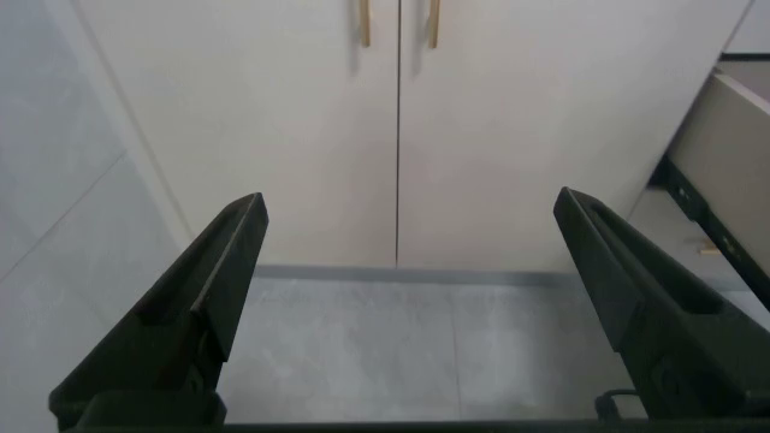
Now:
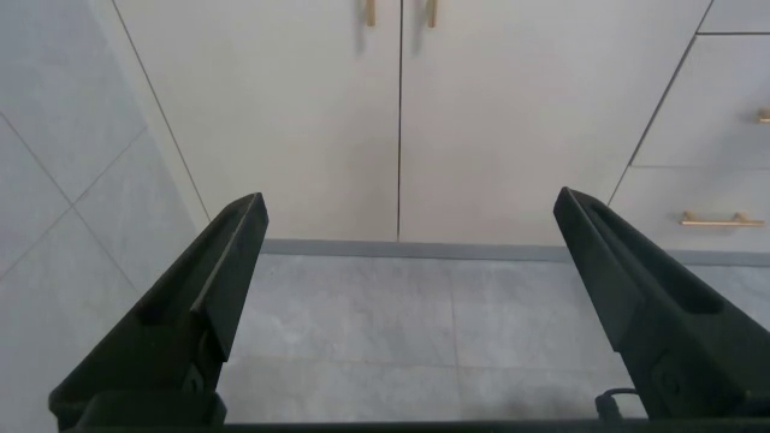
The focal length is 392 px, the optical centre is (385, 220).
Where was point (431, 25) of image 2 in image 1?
[432, 46]
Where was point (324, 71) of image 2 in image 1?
[315, 94]
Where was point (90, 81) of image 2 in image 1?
[58, 106]
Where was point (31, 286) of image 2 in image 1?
out of view
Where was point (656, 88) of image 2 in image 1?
[677, 112]
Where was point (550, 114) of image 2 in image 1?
[561, 139]
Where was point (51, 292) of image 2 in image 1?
[8, 345]
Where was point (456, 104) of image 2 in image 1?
[459, 128]
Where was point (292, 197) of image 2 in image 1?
[284, 224]
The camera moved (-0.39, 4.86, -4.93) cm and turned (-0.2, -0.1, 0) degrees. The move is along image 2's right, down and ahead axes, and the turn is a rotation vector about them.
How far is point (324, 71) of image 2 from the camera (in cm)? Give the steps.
Same point in image 1: (315, 94)
Lens distortion: small
Corrected for the turn = (315, 94) rotated by (0.2, 0.1, 0) degrees = (316, 93)
Shift in y = 93 - 71 = 22 px
Pixels from centre = 93 - 220 = -127 px
Depth = (focal length · move down - pixels from centre · move ahead) / shift = (392 · 4.86 - (-127) · (-4.93)) / 22 = (1905.12 - 626.11) / 22 = 1279.01 / 22 = 58.1 cm
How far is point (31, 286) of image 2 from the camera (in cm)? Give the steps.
Same point in image 1: out of view, so can't triangulate
Depth by eye ≈ 45.8 cm
